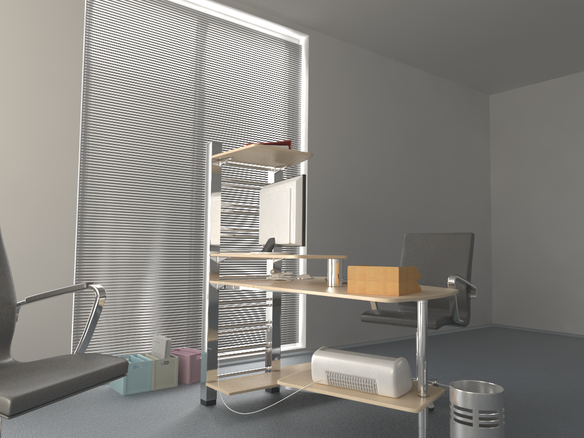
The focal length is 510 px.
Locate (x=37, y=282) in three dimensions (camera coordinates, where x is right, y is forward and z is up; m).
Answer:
(-1.61, 3.20, -0.40)

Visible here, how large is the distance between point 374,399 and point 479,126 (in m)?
5.15

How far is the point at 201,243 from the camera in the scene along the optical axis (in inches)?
158

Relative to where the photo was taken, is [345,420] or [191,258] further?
[191,258]

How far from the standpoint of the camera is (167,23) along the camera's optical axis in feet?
12.8

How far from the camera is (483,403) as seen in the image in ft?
6.38

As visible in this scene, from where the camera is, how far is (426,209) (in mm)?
5700

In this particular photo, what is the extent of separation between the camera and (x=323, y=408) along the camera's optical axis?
9.66 feet

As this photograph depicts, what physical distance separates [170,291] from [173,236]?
419mm

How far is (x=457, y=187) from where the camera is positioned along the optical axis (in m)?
6.09

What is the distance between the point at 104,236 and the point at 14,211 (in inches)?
23.4

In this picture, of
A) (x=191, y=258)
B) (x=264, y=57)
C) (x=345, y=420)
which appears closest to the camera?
(x=345, y=420)

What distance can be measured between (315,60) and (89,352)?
3.16 meters

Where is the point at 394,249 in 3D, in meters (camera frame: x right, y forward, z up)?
(1.09, 5.34, -0.32)

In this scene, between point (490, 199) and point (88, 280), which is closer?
point (88, 280)

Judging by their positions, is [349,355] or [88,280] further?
[88,280]

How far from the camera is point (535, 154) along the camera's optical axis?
612 cm

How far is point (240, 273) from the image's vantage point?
13.9 feet

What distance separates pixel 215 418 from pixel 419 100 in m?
4.25

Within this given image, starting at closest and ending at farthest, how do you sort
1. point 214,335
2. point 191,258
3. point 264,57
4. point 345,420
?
point 345,420 < point 214,335 < point 191,258 < point 264,57

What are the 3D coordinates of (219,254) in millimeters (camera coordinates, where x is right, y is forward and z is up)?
(-413, 2894, -204)

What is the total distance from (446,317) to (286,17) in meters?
3.00

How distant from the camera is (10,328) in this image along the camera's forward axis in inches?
72.3
